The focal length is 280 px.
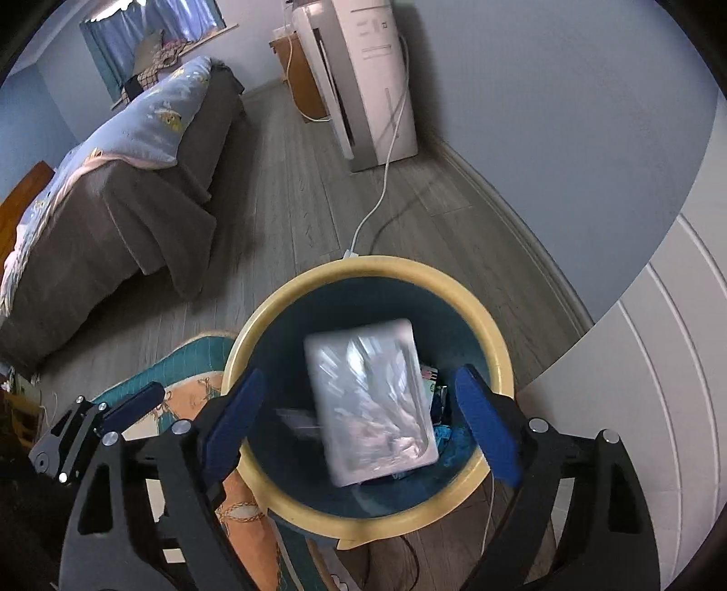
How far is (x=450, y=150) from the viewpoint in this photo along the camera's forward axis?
69.2cm

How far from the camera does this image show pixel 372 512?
7.06 inches

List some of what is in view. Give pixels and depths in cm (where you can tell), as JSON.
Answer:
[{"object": "clear plastic tray", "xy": [370, 400]}, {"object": "white panelled door", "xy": [659, 364]}, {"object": "brown cover", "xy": [127, 218], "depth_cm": 49.1}, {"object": "white appliance", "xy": [373, 77], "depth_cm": 59.2}]

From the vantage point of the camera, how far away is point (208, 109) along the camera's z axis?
0.971 meters

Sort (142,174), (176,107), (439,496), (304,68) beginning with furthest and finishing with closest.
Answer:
1. (304,68)
2. (176,107)
3. (142,174)
4. (439,496)

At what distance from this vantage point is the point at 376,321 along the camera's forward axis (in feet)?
1.115

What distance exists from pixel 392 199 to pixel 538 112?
0.469 m

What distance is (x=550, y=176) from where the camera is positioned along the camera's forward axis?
0.361 metres

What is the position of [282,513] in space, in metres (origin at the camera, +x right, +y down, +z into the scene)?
(-0.062, 0.172, 0.168)

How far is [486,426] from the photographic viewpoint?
0.278 feet

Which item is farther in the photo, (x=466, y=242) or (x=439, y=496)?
(x=466, y=242)

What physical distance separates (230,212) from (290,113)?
97.0cm

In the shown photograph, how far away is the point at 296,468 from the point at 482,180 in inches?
27.12

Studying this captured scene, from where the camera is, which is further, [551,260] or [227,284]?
[227,284]

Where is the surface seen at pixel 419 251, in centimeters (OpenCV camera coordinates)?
(13.3, -10.4, 61.7)

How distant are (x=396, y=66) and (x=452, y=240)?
0.519 meters

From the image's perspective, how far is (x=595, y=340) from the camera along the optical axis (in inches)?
7.03

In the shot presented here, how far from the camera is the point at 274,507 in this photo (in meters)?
0.173
